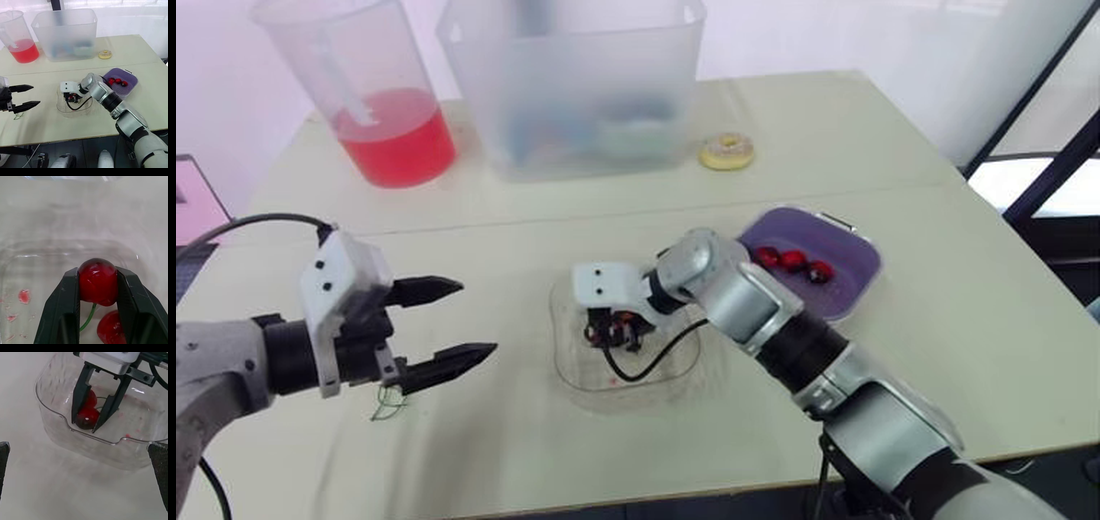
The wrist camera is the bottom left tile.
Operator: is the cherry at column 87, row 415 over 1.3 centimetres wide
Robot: Yep
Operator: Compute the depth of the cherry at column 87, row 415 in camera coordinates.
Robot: Looks like 9.6 inches.
